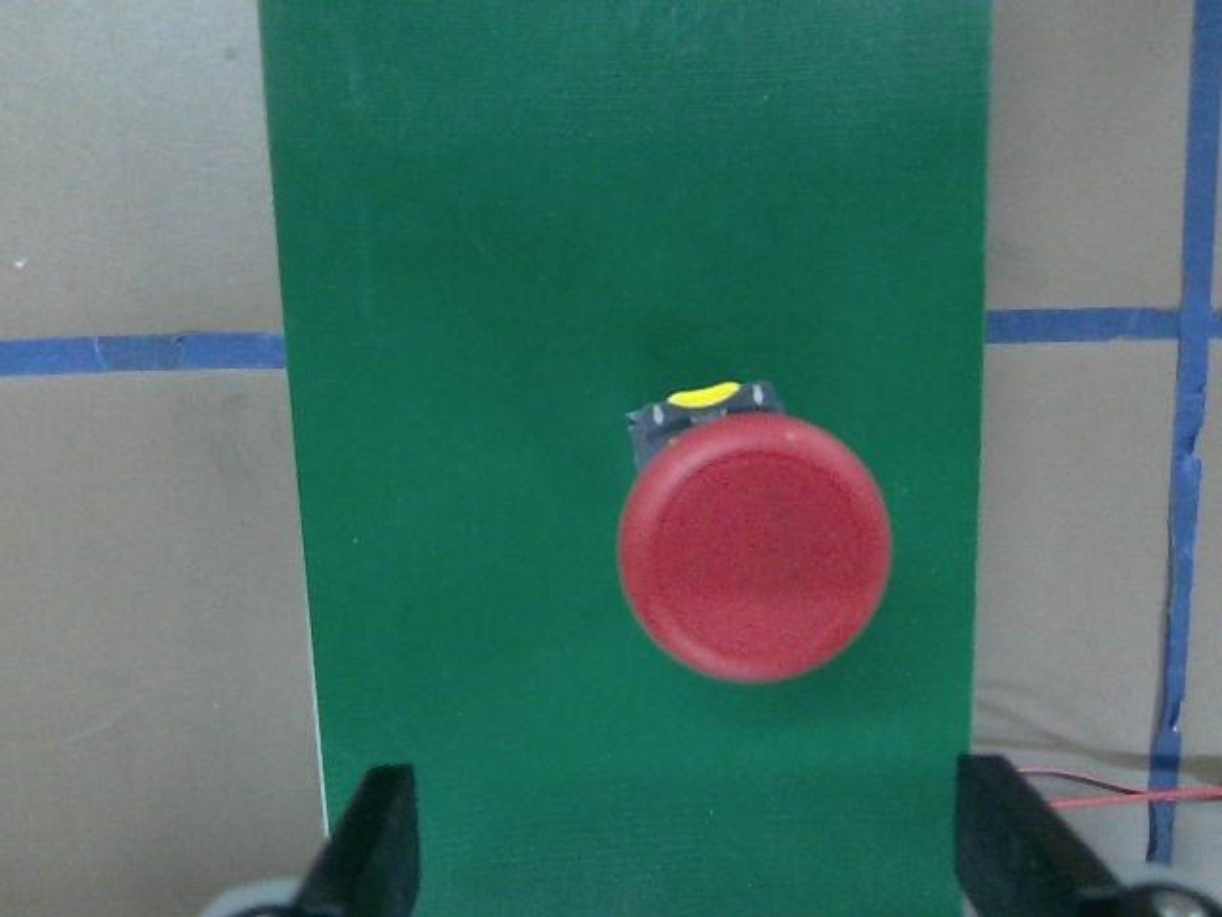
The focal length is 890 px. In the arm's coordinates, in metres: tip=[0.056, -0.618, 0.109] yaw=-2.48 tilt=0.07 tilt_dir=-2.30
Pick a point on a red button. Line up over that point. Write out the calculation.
Red button: at (755, 553)
Spot straight below the gripper: (655, 696)
Offset right in the image ~ 0.013 m
Offset up in the image ~ 0.042 m
Image right, in the arm's axes = (cos(yaw), sin(yaw)) = (cos(-2.48), sin(-2.48)) = (-0.789, -0.614)
Image up, in the arm's axes = (-sin(yaw), cos(yaw)) = (0.614, -0.789)
Move = offset right * image right + offset up * image up = 0.013 * (-0.789, -0.614) + 0.042 * (0.614, -0.789) = (0.016, -0.041) m
New position = tip + move = (0.056, -0.618) + (0.016, -0.041) = (0.072, -0.659) m
Distance to move = sqrt(0.016**2 + (-0.041)**2) = 0.044 m
Lined up already (within 0.02 m)? 0.044 >= 0.02, so no
